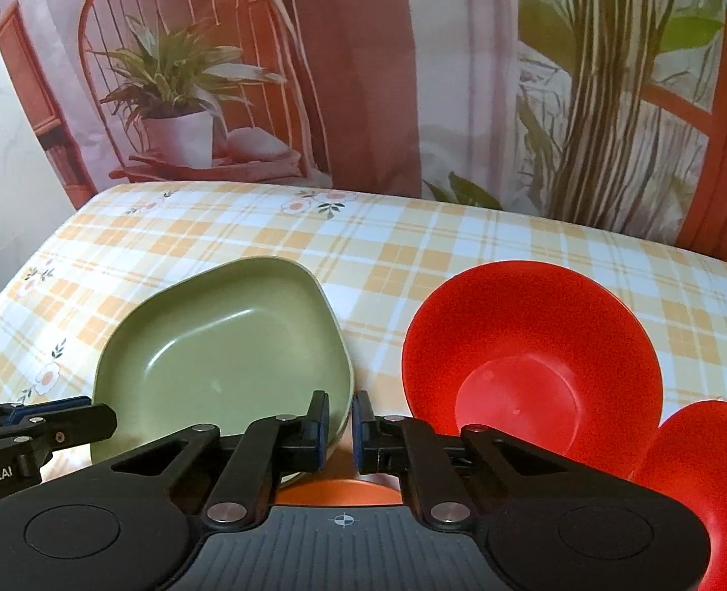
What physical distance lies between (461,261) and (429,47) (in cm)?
20.2

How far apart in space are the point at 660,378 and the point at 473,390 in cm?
9.8

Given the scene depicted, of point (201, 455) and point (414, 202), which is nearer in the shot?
point (201, 455)

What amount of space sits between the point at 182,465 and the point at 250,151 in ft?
1.504

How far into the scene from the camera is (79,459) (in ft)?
0.584

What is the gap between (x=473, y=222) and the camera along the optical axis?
0.293 m

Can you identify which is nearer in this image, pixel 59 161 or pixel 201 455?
pixel 201 455

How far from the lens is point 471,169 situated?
1.208ft

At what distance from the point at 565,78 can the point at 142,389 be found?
1.290 ft

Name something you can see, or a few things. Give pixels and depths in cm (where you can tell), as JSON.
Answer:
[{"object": "orange bowl", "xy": [342, 491]}, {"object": "large red bowl", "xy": [531, 363], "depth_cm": 19.1}, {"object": "printed backdrop", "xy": [358, 84], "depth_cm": 34.1}, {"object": "olive-green plate", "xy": [225, 363]}]

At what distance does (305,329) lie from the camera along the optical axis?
7.71 inches

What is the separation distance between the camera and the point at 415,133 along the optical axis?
362mm

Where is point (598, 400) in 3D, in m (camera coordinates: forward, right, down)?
(0.160, 0.120, 0.051)

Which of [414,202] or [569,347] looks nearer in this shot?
[569,347]

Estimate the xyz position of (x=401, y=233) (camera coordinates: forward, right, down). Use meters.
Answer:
(0.289, 0.029, -0.047)

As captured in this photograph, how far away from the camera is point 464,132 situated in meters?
0.340

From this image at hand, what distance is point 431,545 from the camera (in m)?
0.048

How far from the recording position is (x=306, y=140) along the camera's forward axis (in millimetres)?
416
